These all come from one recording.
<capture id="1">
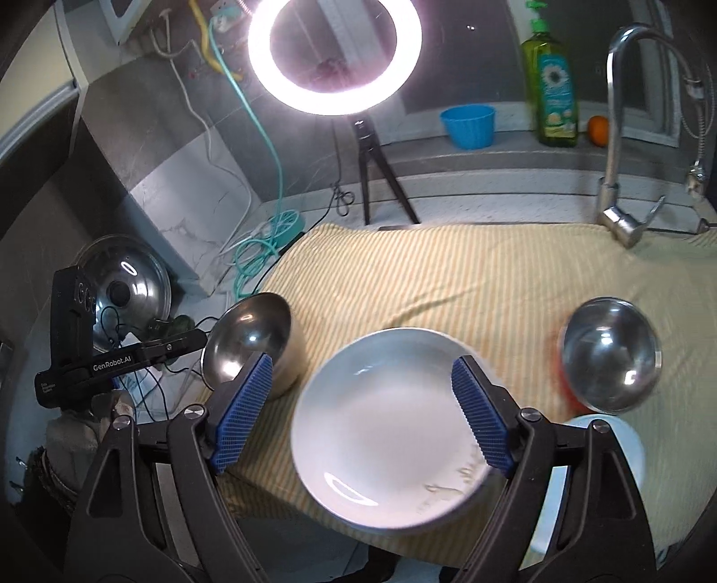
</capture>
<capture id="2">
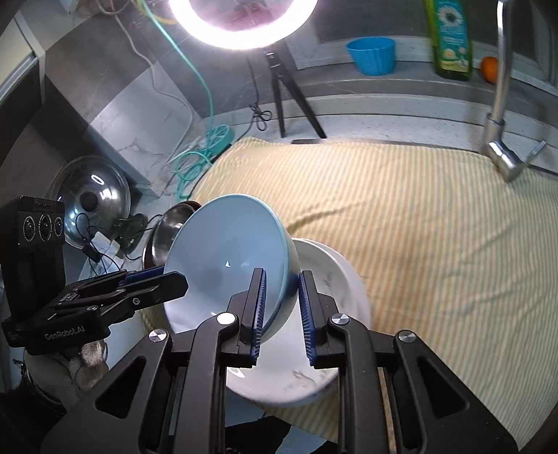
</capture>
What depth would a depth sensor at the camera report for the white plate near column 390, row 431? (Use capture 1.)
approximately 8.8 in
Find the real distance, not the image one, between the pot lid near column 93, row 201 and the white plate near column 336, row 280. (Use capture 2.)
approximately 27.5 in
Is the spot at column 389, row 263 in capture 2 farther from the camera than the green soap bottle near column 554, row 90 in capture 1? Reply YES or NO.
NO
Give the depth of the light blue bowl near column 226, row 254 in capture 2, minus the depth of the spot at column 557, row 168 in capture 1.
-8.6 in
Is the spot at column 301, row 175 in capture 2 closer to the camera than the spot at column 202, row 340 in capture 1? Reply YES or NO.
NO
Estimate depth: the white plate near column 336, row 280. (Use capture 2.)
approximately 8.3 in
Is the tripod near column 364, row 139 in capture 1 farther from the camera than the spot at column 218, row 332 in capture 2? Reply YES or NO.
YES
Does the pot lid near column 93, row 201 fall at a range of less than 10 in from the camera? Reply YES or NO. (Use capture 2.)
NO
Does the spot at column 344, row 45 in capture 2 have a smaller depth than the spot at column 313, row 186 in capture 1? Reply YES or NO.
YES
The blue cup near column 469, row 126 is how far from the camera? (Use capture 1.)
approximately 16.0 in
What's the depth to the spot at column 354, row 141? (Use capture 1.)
approximately 20.1 in
